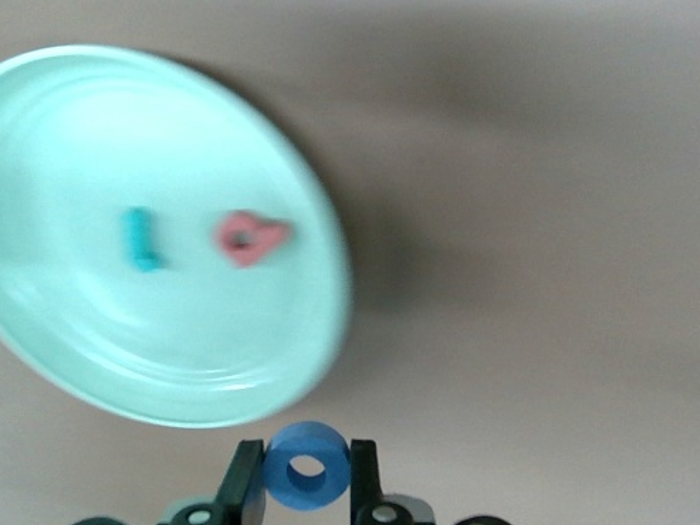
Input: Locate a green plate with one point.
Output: column 50, row 144
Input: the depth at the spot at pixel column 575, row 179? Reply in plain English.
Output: The range from the camera to the spot at pixel column 575, row 179 is 228 millimeters.
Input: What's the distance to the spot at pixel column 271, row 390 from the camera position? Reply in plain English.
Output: The camera is separated from the spot at pixel column 271, row 390 by 279 millimeters.
